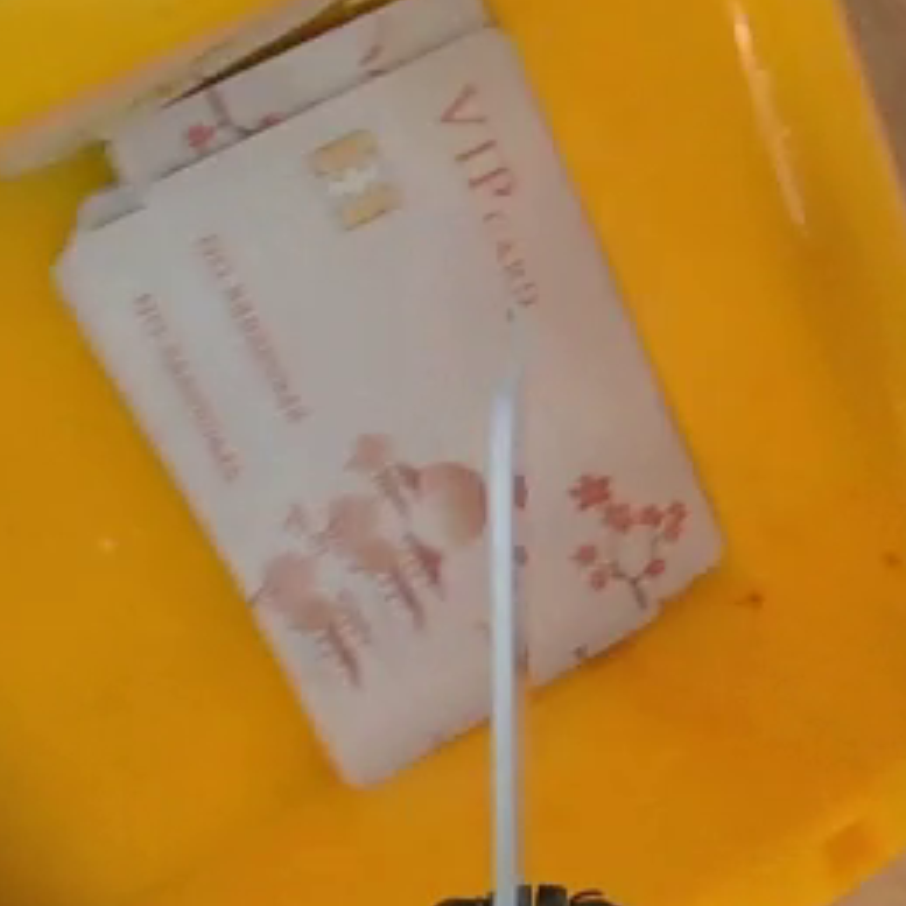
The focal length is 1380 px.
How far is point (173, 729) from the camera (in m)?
0.20
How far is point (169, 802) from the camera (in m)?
0.20
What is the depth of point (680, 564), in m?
0.21
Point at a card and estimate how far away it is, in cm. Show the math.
Pixel: (309, 313)
Endpoints: (267, 135), (571, 667)
Apparent size = √((571 - 267)² + (667 - 135)²) = 613 px
True size ≈ 8.7 cm
Distance from the camera = focal length × true size / apparent size = 1380 × 8.7 / 613 = 19.6 cm
